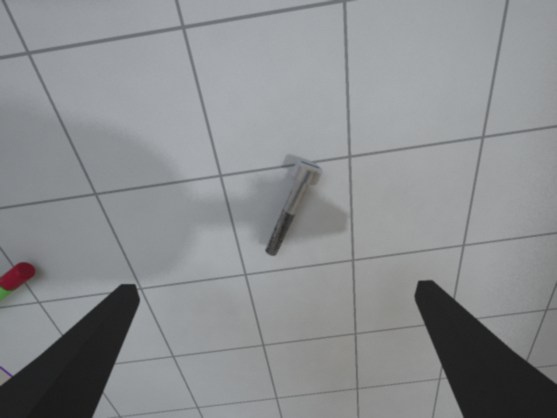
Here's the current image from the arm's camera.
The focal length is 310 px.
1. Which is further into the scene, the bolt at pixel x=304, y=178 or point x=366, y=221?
point x=366, y=221
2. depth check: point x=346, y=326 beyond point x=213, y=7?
yep
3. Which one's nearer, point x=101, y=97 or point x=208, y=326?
point x=101, y=97
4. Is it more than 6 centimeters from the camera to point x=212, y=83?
yep
